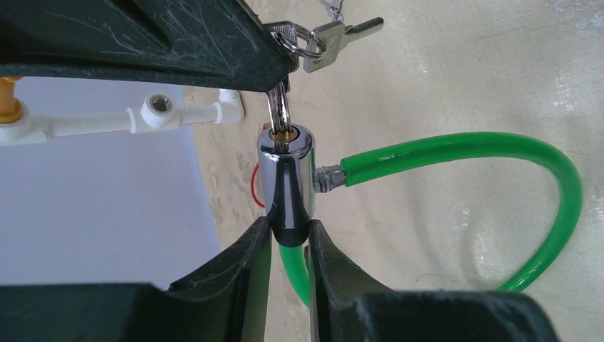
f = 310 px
<question>For this image, determine the depth of the spare silver key at (x=335, y=41).</question>
<answer>Roughly 4.4 inches.</answer>
<question>Is the point at (x=114, y=198) farther from the camera than the point at (x=558, y=301), or is it the other way around?</question>
<answer>The point at (x=114, y=198).</answer>
<question>The spare silver key at (x=335, y=41) is how far from the point at (x=290, y=229)?</question>
<answer>Roughly 2.9 inches.</answer>
<question>What's the camera's distance to the point at (x=417, y=84)?</question>
<answer>Roughly 11.4 inches.</answer>
<question>Not the pixel distance, the real one: how far is the point at (x=558, y=301) from the point at (x=266, y=249)?</question>
<answer>Roughly 10.3 inches.</answer>
<question>Need depth of the point at (x=290, y=229) from the camera.</question>
<answer>Roughly 5.0 inches.</answer>
<question>The point at (x=36, y=126) — depth?</question>
<answer>Roughly 12.6 inches.</answer>
<question>In this image, which is closer: the point at (x=266, y=249) or the point at (x=506, y=30)?</question>
<answer>The point at (x=266, y=249).</answer>
